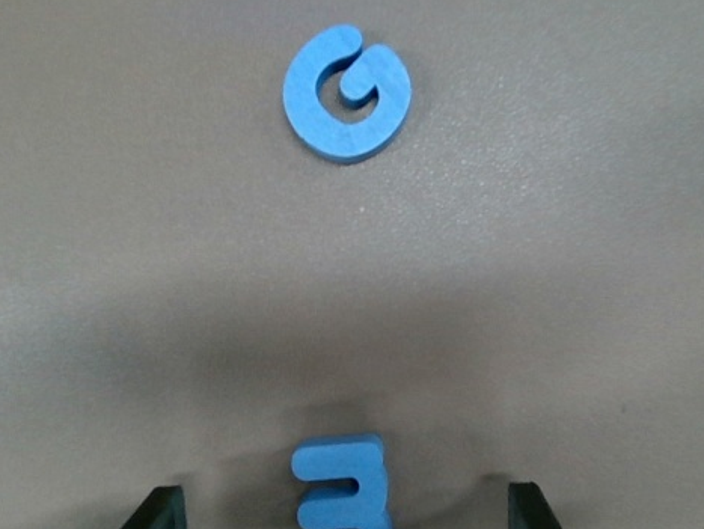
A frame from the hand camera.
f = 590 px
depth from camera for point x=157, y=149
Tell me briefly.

15.2 cm.

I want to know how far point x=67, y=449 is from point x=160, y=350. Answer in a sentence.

That's roughly 3.7 cm.

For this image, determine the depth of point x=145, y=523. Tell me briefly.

Maybe 13.1 cm.

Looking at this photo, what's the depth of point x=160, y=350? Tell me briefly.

Estimated at 15.3 cm.

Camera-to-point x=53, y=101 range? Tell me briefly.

Somewhere near 15.4 cm.

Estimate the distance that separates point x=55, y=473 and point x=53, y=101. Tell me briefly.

Close to 9.7 cm.

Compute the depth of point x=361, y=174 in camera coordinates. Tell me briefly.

Depth: 14.9 cm.

